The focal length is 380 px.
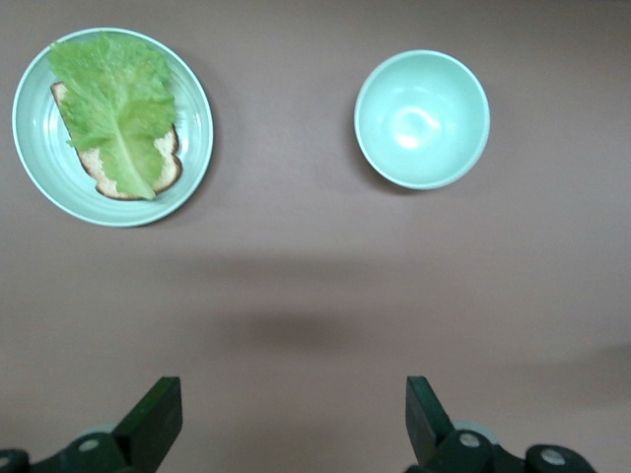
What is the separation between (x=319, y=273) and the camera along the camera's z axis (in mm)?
442

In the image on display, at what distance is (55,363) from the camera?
43.6 cm

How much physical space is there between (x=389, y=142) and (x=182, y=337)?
322mm

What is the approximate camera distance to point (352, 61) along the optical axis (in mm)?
418

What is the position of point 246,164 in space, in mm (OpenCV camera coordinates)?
(-79, -85, 423)

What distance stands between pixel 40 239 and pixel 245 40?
1.032 ft

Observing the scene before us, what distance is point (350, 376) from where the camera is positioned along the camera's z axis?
0.458 m

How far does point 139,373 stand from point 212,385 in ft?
0.280

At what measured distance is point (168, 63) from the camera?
0.391 m

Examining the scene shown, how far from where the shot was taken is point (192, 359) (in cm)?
44.4

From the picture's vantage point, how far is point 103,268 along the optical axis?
427 mm

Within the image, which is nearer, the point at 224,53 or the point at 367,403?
the point at 224,53

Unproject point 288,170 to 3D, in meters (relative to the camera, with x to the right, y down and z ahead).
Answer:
(-0.034, -0.078, 0.427)

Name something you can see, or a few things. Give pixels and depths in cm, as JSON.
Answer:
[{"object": "lettuce leaf", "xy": [118, 104], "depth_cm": 37.6}]

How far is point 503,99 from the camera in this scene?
43.2cm

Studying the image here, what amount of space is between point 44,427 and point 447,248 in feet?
1.689

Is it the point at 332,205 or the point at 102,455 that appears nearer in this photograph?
the point at 102,455

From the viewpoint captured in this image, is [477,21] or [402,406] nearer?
[477,21]
